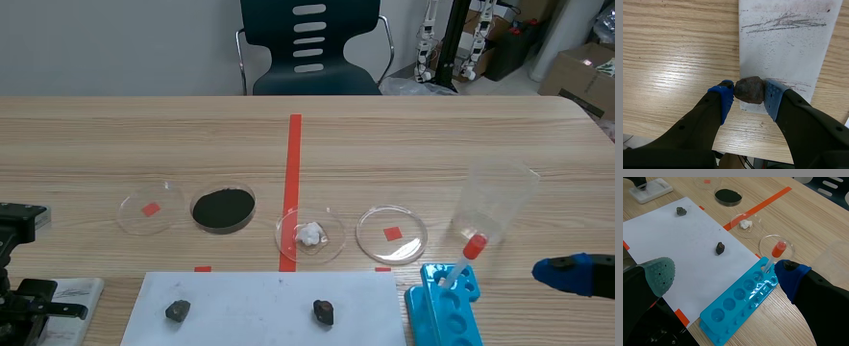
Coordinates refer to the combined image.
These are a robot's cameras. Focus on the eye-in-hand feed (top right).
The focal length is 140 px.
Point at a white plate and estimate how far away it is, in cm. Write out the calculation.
Location: (789, 49)
Edges: (739, 51), (826, 51)
Apparent size = 826 - 739 = 87 px
True size ≈ 6.0 cm
Distance from the camera = focal length · true size / apparent size = 140 · 6.0 / 87 = 9.7 cm
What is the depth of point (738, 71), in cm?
12.9
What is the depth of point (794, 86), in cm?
11.1
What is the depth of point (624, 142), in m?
1.281
